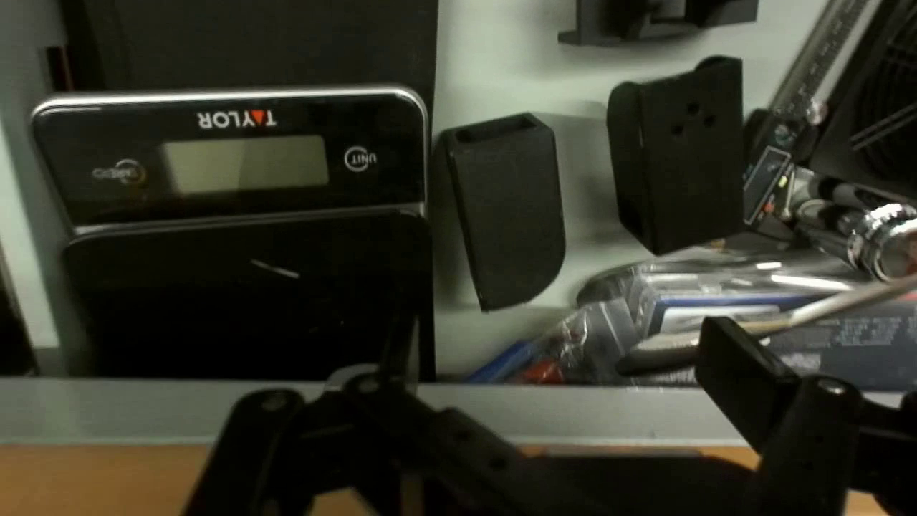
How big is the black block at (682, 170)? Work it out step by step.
Physical size: about 7.7 cm
Edge pixels: (672, 76), (691, 246)
Size in pixels = sqrt((691 - 672)^2 + (246 - 76)^2) = 171 px
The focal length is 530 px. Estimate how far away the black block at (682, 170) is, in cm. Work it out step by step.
Distance from the camera = focal length * physical size / size in pixels = 530 * 7.7 / 171 = 23.9 cm
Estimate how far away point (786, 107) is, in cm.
26.2
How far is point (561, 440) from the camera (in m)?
0.204
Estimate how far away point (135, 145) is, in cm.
20.3
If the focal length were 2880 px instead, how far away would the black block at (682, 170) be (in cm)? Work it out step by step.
Distance from the camera = focal length * physical size / size in pixels = 2880 * 7.7 / 171 = 129.7 cm
